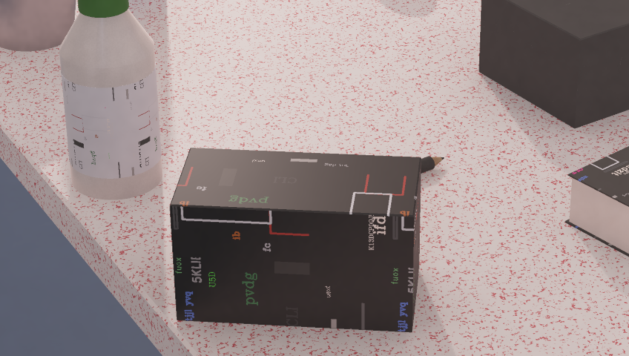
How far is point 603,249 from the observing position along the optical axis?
3.371ft

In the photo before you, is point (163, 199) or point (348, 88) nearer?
point (163, 199)

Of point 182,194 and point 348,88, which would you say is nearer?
point 182,194

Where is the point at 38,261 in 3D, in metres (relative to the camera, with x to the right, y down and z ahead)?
(-0.384, 0.116, 2.482)

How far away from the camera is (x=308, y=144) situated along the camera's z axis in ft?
3.745

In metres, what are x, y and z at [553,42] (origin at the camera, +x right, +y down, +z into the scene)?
(0.154, -0.087, 1.147)

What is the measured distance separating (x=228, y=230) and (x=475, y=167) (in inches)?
9.07

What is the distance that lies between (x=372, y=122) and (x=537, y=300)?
0.750 ft

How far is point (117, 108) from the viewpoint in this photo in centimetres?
105.4

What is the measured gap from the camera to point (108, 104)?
1052 millimetres

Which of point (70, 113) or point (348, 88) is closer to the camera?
point (70, 113)

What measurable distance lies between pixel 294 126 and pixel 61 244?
4.611 feet

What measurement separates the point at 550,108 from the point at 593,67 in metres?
0.046

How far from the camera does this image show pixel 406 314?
0.951m

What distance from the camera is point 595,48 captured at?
1134 mm

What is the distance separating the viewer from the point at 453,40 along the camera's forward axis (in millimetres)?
1274

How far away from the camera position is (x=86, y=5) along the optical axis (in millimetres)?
1038
